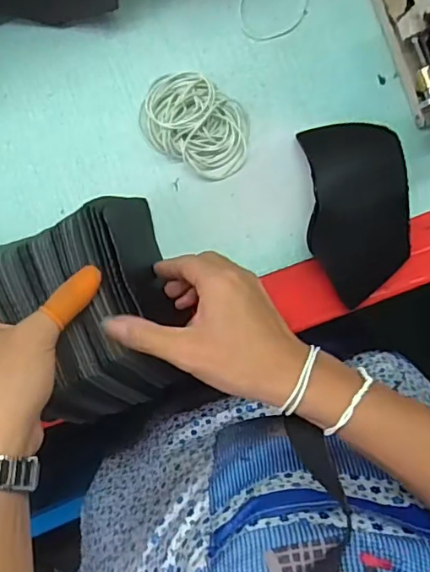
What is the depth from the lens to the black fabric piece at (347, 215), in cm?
42.7
